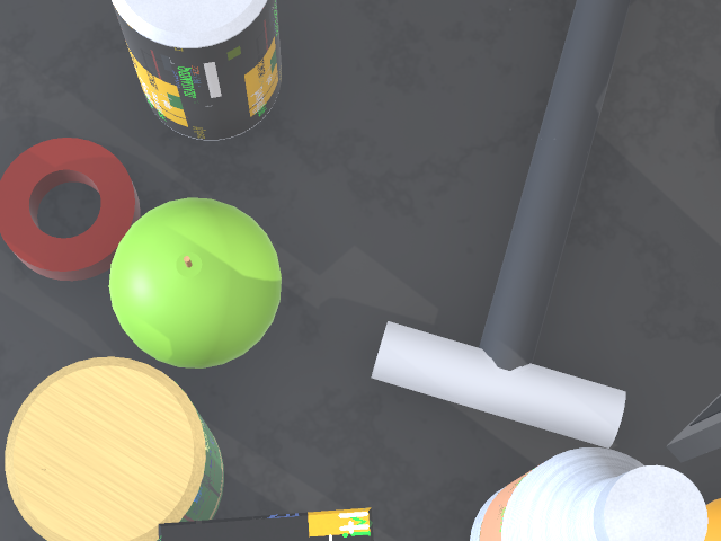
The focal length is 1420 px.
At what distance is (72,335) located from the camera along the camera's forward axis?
64.4 centimetres

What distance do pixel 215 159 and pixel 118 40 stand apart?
76 mm

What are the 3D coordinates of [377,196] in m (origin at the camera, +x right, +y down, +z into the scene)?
(0.008, -0.035, 0.663)

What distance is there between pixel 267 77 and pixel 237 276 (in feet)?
0.317

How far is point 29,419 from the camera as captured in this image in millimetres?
525

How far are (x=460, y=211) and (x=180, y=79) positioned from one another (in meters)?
0.152

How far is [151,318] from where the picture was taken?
587 millimetres

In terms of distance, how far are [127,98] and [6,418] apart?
0.522ft

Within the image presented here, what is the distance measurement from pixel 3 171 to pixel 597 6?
0.287m

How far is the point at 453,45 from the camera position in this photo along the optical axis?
681 mm

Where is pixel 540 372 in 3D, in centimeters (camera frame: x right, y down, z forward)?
(7.9, 4.5, 62.2)

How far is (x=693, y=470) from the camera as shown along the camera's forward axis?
638 mm

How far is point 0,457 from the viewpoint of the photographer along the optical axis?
631 millimetres

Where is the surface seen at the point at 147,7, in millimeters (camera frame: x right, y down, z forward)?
(-83, -102, 551)

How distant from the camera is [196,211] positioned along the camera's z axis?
59.6 centimetres

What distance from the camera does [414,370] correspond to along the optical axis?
0.620 metres

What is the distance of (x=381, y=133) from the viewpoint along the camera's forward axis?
2.198 feet

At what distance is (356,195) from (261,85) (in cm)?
7.3
